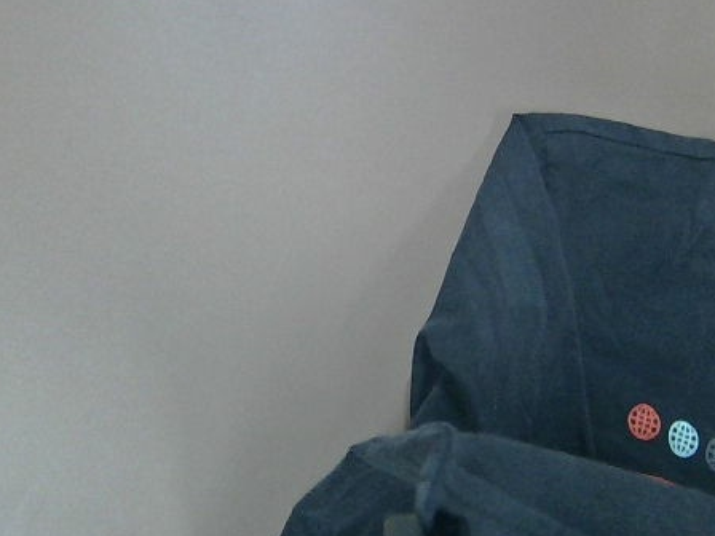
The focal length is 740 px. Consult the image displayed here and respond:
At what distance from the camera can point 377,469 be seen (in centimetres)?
18.6

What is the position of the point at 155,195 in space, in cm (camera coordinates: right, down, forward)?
(-9.1, -3.3, 33.6)

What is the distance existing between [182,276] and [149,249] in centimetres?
1.9

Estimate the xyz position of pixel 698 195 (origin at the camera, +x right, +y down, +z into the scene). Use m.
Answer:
(0.177, -0.038, 0.385)

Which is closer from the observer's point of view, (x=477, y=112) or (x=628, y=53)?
(x=477, y=112)

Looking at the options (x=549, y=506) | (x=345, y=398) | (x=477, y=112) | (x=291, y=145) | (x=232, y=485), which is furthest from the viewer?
(x=477, y=112)

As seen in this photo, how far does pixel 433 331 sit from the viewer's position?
1.026ft

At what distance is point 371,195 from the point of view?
35.8 centimetres

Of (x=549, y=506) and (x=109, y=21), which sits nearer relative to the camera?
(x=549, y=506)

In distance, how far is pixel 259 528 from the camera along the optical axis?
294 millimetres

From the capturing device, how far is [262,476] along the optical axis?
0.30 metres

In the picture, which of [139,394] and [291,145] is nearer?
[139,394]

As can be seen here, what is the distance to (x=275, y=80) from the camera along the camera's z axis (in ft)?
1.23

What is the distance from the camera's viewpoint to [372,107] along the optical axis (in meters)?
0.38

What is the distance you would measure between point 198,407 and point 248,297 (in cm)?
5.2

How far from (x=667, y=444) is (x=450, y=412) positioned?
0.11 meters

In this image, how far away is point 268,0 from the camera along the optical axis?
39.4 centimetres

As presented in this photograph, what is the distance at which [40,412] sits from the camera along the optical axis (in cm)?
29.1

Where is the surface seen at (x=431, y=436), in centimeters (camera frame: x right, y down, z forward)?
(1.9, 4.2, 18.4)

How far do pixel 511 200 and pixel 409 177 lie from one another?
5.1 centimetres

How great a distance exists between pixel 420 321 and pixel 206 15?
190 millimetres

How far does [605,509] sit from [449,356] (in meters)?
0.12

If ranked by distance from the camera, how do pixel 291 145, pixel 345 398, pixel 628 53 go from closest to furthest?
pixel 345 398 < pixel 291 145 < pixel 628 53
